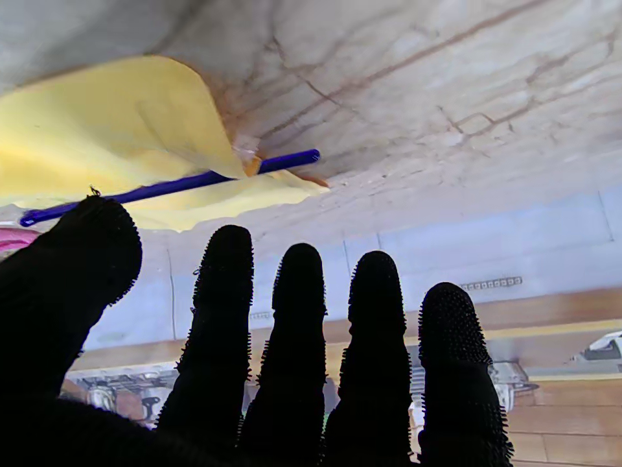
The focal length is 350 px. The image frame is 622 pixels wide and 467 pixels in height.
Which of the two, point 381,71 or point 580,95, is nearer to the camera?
point 381,71

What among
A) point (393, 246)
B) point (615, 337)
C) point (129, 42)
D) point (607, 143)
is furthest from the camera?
point (393, 246)

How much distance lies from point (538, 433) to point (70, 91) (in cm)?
49.0

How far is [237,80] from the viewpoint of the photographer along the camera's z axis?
10.4 cm

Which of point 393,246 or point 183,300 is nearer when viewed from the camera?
point 393,246

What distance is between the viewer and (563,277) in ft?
1.34

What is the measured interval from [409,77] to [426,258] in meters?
0.38

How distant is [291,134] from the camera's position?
14.6 centimetres

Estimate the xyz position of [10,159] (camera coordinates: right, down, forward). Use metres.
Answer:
(-0.107, -0.027, 0.119)

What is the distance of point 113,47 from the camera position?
0.08m

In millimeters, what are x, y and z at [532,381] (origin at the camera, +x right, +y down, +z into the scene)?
(240, 160, 396)

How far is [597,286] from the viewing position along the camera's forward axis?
0.40 metres

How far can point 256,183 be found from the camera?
18.9cm

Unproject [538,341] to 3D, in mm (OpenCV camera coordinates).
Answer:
(249, 119, 403)

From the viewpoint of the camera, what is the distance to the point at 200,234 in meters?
0.32

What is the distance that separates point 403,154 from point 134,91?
13.5 cm

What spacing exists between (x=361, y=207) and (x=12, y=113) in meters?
0.24

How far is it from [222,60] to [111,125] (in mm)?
46

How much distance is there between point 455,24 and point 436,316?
8.4 centimetres

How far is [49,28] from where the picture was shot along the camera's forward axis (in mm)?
74

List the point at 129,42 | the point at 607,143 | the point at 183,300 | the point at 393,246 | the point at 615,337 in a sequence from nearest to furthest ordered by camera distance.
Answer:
1. the point at 129,42
2. the point at 607,143
3. the point at 615,337
4. the point at 393,246
5. the point at 183,300

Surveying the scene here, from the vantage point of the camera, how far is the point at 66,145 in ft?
0.40

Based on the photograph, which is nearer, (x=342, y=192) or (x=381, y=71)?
(x=381, y=71)
